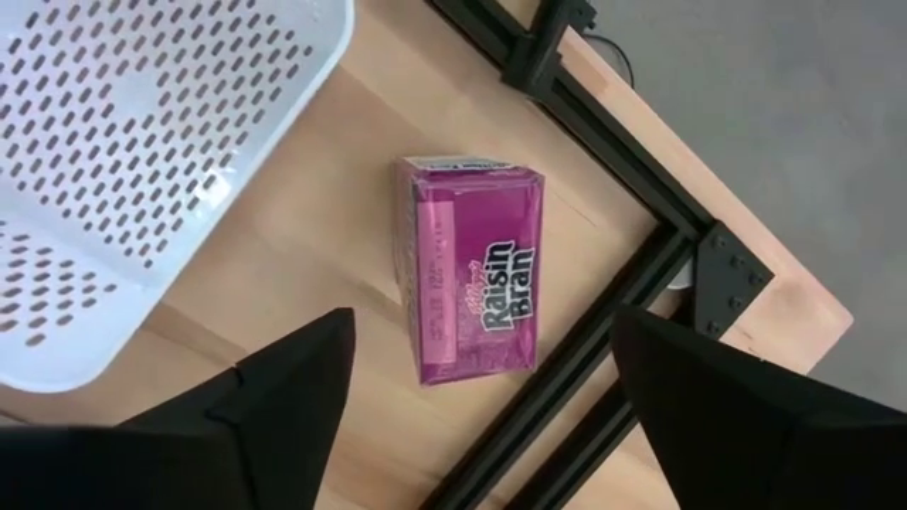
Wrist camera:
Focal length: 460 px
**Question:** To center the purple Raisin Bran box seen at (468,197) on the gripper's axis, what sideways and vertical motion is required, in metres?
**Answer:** left: 0.005 / up: 0.022

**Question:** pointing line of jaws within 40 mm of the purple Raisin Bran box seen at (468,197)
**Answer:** Yep.

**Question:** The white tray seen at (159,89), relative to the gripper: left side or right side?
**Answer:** left

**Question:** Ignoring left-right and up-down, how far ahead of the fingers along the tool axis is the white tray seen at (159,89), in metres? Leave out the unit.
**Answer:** 0.144

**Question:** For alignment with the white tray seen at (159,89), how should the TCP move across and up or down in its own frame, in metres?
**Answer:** left: 0.156 / up: 0.053

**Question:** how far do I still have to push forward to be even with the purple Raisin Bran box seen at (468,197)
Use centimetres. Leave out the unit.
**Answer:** 4.4

